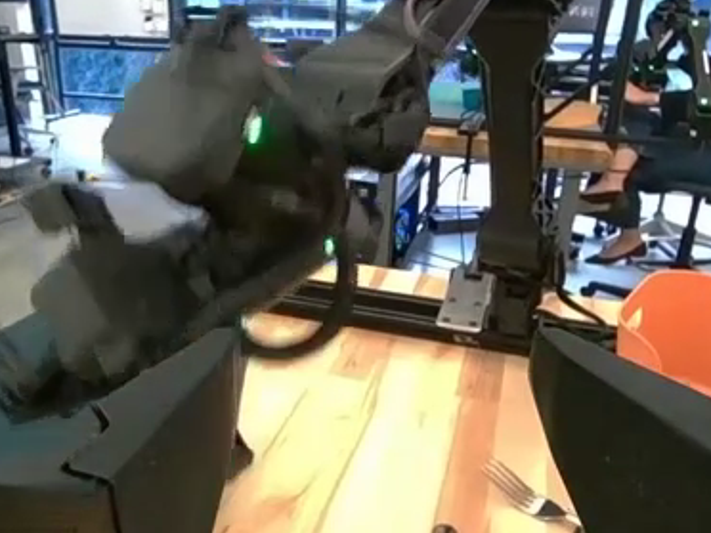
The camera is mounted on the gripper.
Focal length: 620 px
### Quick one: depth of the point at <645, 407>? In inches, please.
3.0 in.

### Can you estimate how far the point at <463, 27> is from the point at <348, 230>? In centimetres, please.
16.8 cm.

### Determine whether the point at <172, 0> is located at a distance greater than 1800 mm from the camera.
Yes.

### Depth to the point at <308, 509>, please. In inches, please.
18.1 in.

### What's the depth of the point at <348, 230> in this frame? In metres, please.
0.289 m.

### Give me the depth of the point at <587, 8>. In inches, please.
117.0 in.

